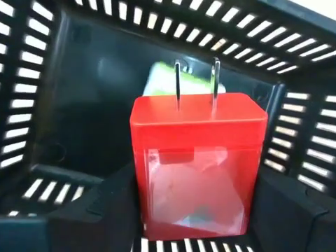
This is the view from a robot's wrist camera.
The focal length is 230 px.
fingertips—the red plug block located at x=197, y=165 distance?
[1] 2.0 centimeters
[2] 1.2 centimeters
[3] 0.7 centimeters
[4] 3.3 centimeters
[4]
